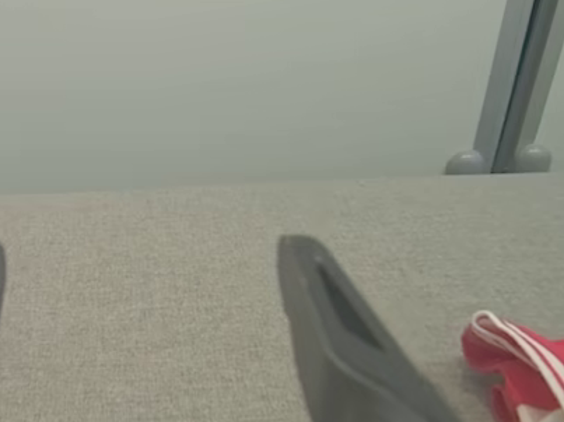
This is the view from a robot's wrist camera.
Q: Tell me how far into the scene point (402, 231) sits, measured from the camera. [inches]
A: Estimated at 15.4 in.
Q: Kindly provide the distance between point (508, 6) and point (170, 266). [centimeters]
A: That's roughly 50.9 cm.
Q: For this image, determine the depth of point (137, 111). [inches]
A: Looks like 26.6 in.
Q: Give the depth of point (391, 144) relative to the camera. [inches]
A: Depth: 30.0 in.
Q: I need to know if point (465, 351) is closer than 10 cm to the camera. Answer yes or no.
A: No.
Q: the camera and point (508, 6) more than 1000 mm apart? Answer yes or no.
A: No.
